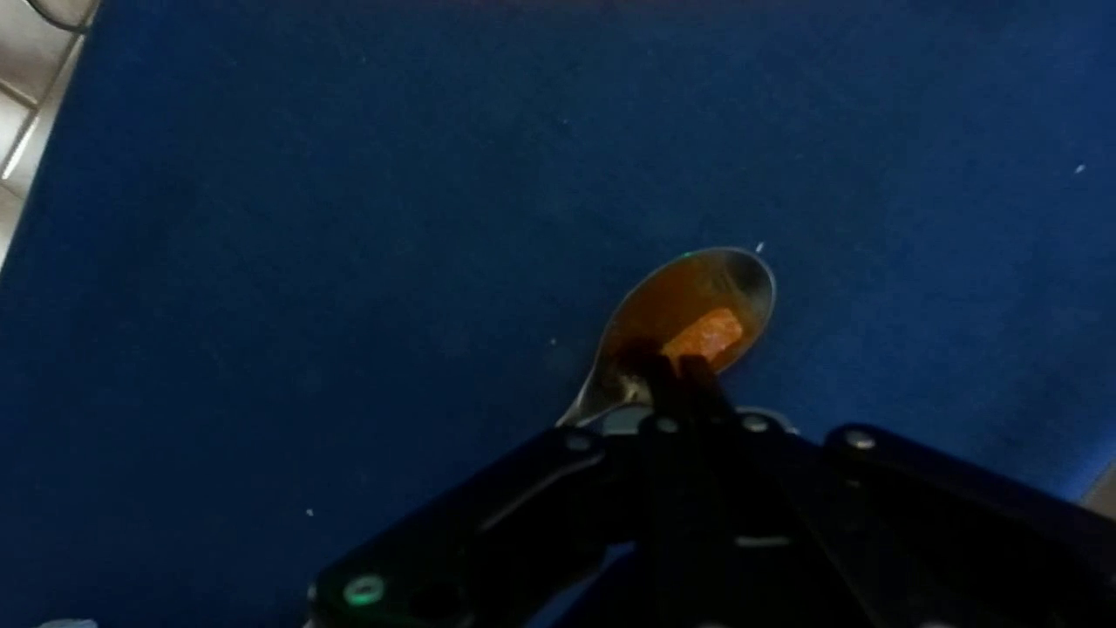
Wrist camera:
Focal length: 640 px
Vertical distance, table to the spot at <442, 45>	0.0 centimeters
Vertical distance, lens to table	19.0 centimeters
